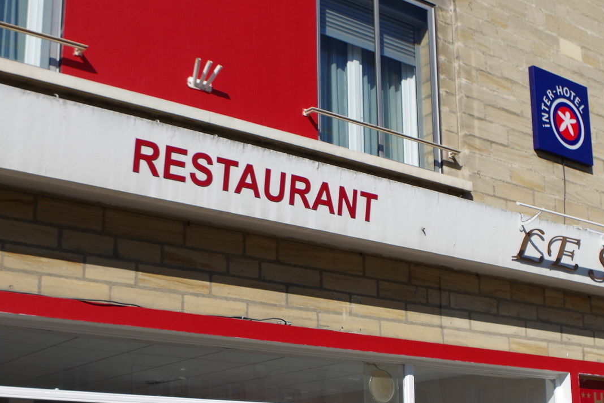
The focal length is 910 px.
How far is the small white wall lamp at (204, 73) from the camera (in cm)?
610.2
